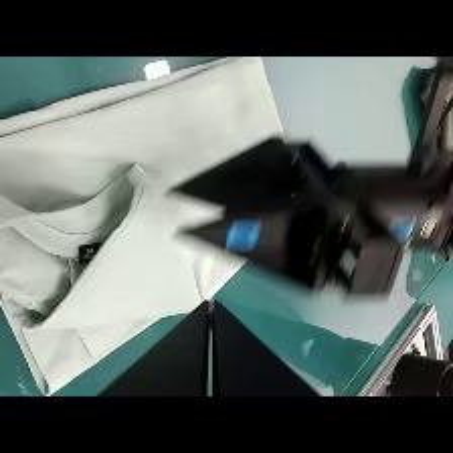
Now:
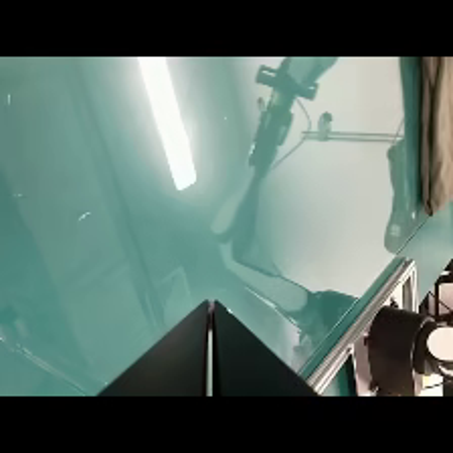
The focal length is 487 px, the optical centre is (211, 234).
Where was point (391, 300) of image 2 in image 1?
[412, 347]
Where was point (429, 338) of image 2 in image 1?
out of view
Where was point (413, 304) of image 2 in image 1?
[436, 350]
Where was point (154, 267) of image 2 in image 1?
[173, 320]
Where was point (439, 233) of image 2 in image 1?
out of view
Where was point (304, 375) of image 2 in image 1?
hidden
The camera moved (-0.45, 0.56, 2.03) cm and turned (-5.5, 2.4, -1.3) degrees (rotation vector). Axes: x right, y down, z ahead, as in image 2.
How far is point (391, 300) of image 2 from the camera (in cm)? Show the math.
In image 1: (412, 347)
Lens distortion: small
Corrected for the turn = (412, 347) rotated by (5.5, -2.4, 1.3) degrees = (383, 301)
Parallax in x = 383 − 391 = -8 px, too small to triangulate
Estimated depth ≈ 81.7 cm
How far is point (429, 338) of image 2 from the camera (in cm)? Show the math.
In image 1: out of view, so can't triangulate
Estimated depth ≈ 71.1 cm
